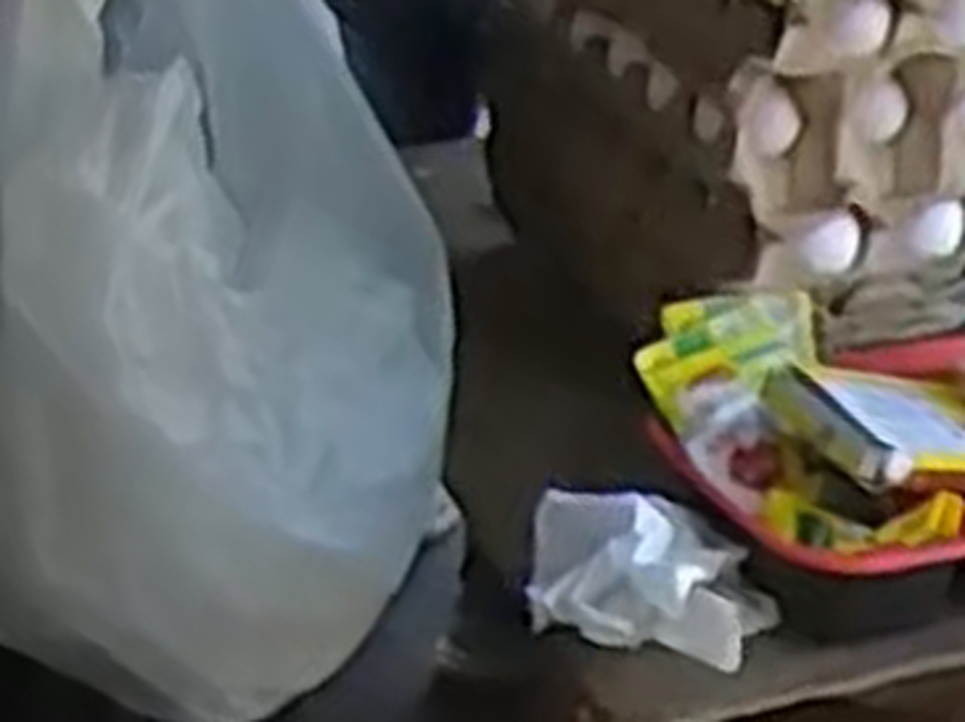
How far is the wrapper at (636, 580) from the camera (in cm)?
72.8
